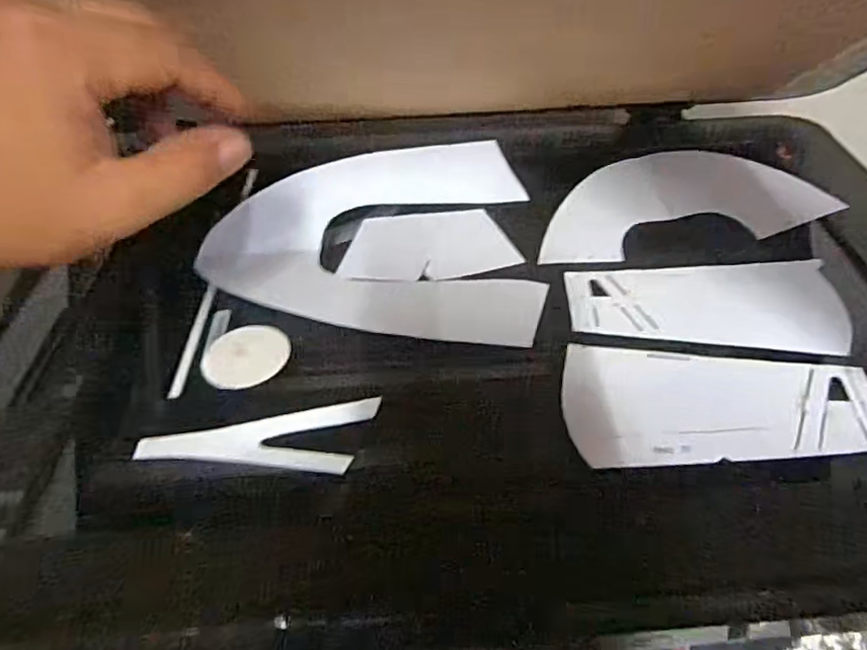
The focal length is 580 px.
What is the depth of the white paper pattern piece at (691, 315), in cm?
33.0
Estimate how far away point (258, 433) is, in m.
0.271
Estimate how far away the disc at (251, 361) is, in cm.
30.9
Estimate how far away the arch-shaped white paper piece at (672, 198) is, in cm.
38.4
